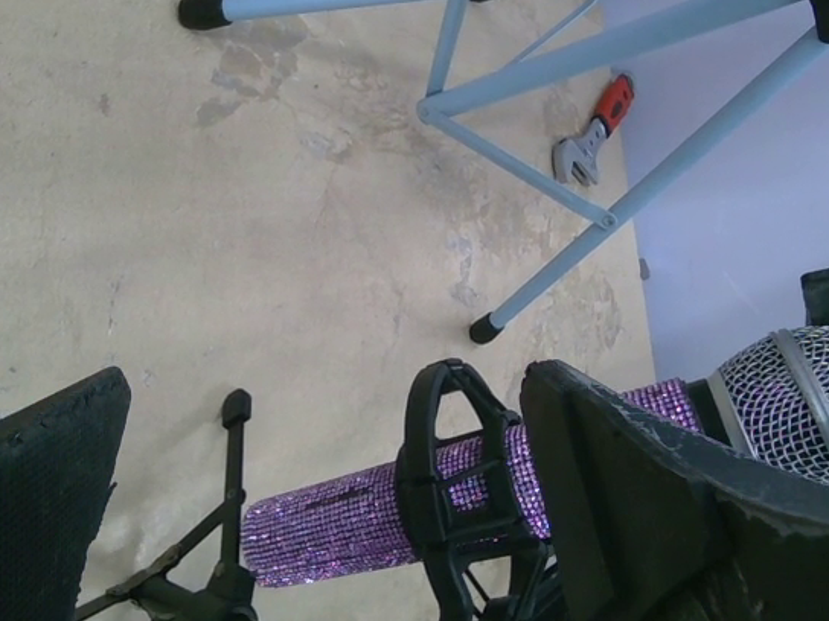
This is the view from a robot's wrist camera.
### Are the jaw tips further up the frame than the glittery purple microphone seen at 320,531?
yes

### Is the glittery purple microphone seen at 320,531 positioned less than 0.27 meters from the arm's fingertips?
yes

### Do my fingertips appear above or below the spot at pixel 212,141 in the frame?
below

